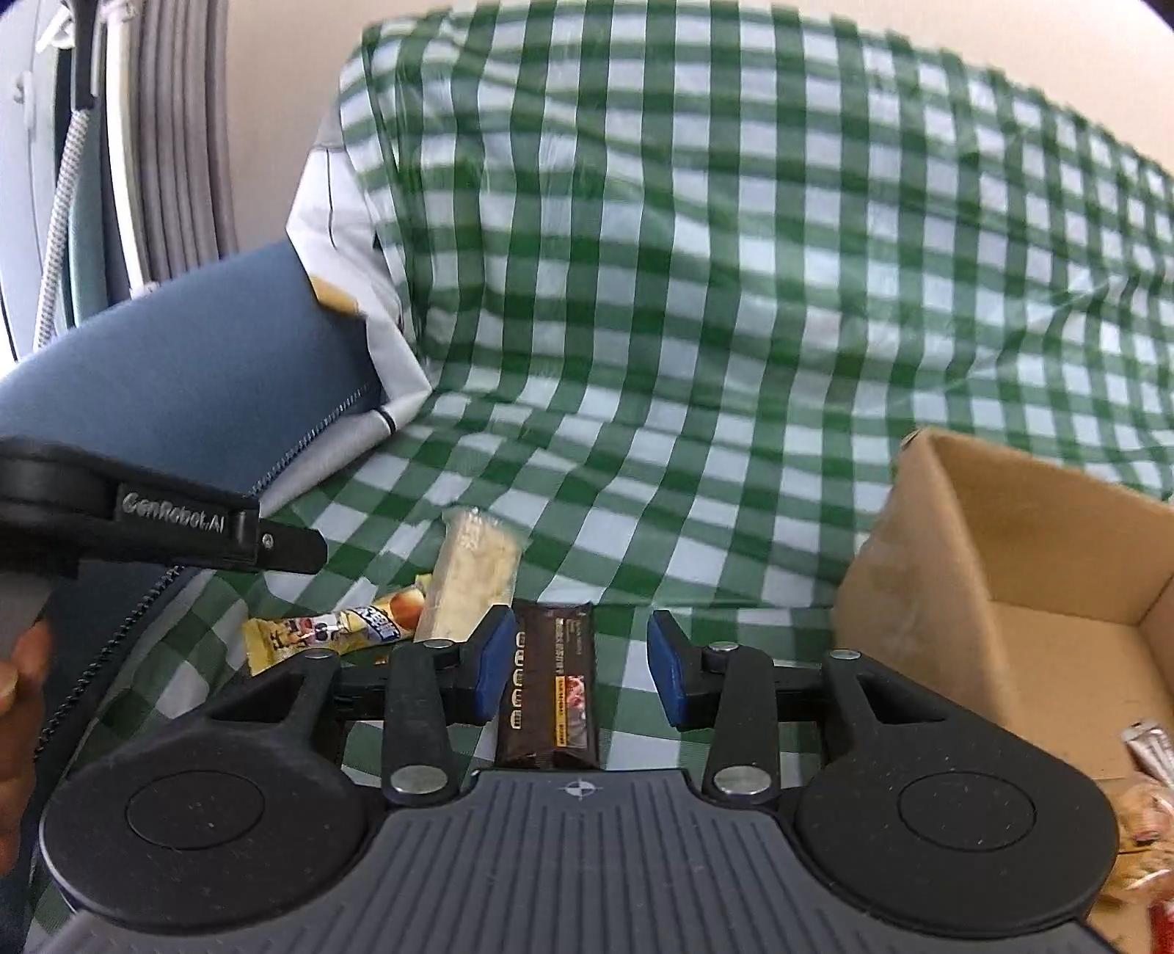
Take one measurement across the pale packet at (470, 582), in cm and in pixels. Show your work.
True size ~ 4.4 cm
Opposite edges: (433, 572), (512, 595)
Apparent size = sqrt((512 - 433)**2 + (595 - 572)**2) = 82 px
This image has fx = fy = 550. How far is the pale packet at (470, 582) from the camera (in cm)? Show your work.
Depth = focal length * true size / apparent size = 550 * 4.4 / 82 = 29.5 cm
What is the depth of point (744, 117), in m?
0.395
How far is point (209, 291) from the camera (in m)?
0.305
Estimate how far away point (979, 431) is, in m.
0.399
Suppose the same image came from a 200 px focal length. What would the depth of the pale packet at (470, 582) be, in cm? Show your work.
Depth = focal length * true size / apparent size = 200 * 4.4 / 82 = 10.7 cm
